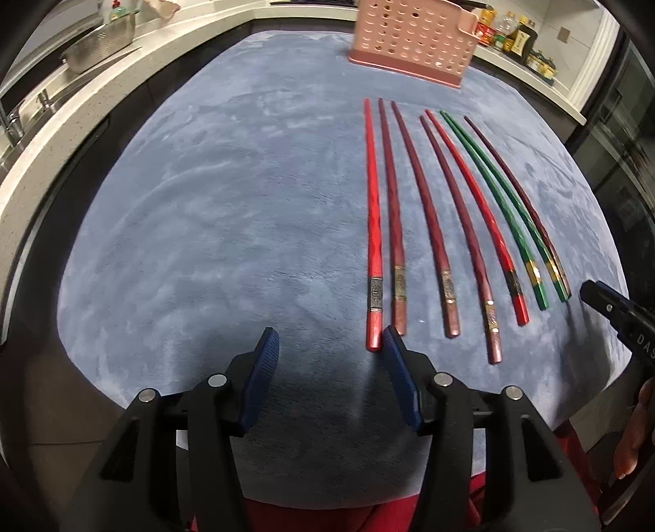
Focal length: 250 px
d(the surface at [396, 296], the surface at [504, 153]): 239 millimeters
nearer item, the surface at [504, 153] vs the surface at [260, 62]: the surface at [504, 153]
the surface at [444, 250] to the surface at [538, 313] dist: 96 millimeters
